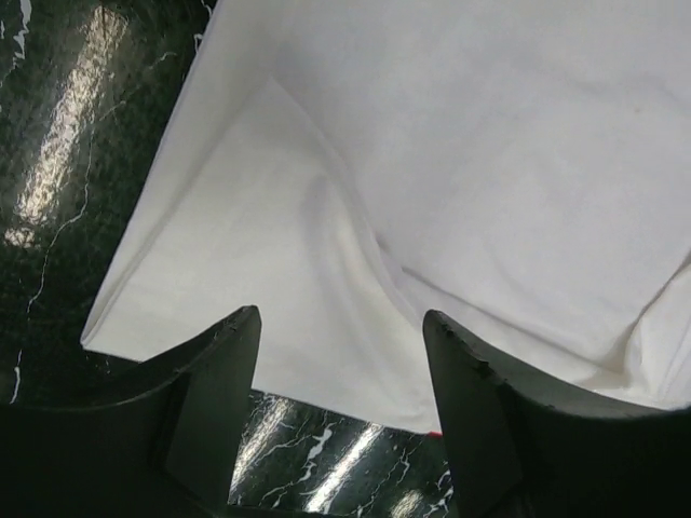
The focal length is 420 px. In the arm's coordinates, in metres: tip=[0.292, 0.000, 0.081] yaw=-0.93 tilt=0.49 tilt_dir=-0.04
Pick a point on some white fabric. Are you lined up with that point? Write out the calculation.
White fabric: at (373, 162)
Spot straight below the gripper: (299, 239)
Gap right in the picture ≈ 0.036 m
Gap up in the picture ≈ 0.035 m
Picture right, in the arm's axes = (cos(yaw), sin(yaw)) = (cos(-0.93), sin(-0.93)) = (0.598, -0.802)
Picture up, in the arm's axes = (-sin(yaw), cos(yaw)) = (0.802, 0.598)
Move = gap right × picture right + gap up × picture up = 0.036 × (0.598, -0.802) + 0.035 × (0.802, 0.598) = (0.050, -0.008) m
Goal = tip + move = (0.292, 0.000) + (0.050, -0.008) = (0.342, -0.008) m
Distance to move = √(0.050² + (-0.008)²) = 0.051 m
Lined up (within 0.02 m)? 0.051 ≥ 0.02, so no
